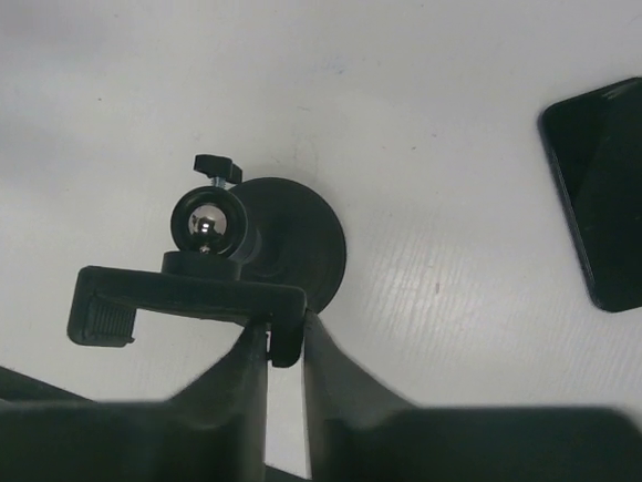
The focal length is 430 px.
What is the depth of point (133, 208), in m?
0.344
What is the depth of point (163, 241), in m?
0.341
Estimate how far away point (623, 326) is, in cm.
29.3
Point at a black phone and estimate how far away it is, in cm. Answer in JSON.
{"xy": [591, 132], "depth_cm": 28.7}
